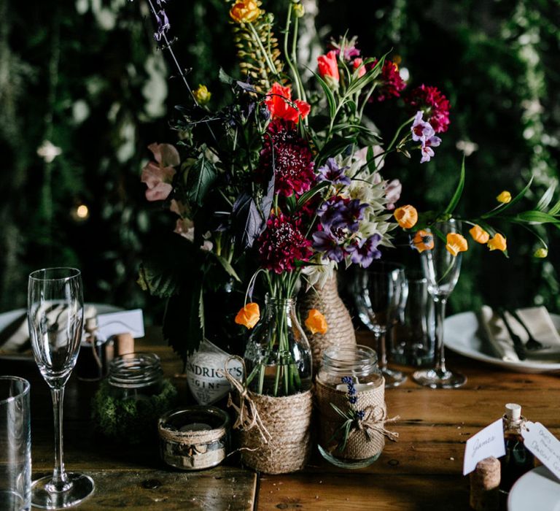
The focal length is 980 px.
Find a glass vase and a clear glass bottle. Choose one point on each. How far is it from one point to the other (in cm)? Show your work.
Glass vase: at (278, 352), depth ≈ 90.8 cm
Clear glass bottle: at (354, 400), depth ≈ 89.4 cm
Gap in the image plane ≈ 8.1 cm
Depth gap = 90.8 - 89.4 = 1.4 cm
Straight-line distance = √(gap in the image plane² + depth gap²) = √(8.1² + 1.4²) = 8.2 cm
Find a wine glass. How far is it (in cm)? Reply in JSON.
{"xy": [57, 369], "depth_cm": 87.1}
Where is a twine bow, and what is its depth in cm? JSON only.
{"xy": [245, 403], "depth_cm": 90.1}
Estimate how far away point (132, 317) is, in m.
1.285
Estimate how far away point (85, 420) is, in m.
1.028
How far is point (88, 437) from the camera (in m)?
0.983
